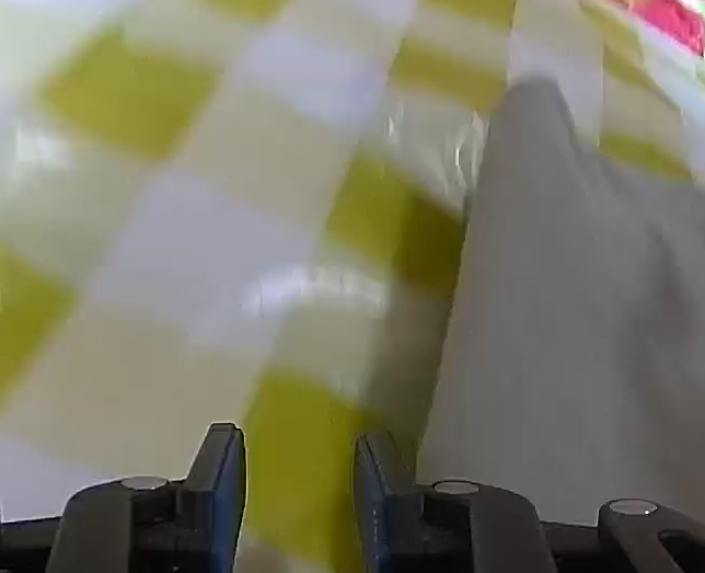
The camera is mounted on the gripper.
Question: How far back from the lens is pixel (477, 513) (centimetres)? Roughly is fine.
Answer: 10

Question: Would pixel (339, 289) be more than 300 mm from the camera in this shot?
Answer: Nope.

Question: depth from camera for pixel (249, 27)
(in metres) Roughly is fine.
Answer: 0.33

